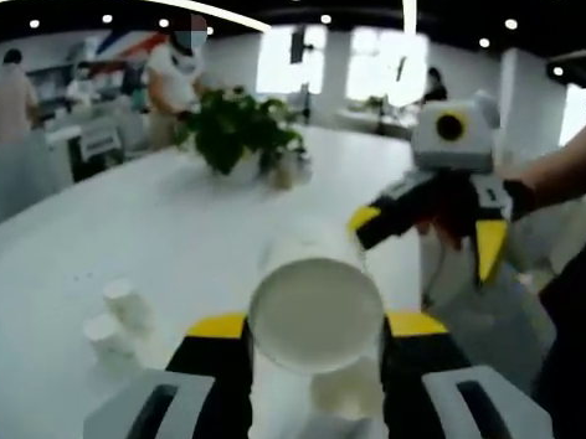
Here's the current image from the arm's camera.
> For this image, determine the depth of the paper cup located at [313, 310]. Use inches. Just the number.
3.8
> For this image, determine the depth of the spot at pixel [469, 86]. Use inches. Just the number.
142.8
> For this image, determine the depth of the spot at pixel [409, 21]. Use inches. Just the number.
121.3
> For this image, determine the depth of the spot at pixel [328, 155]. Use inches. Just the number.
48.6
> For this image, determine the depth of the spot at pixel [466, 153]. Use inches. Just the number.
7.3
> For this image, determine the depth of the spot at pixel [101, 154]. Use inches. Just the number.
84.7
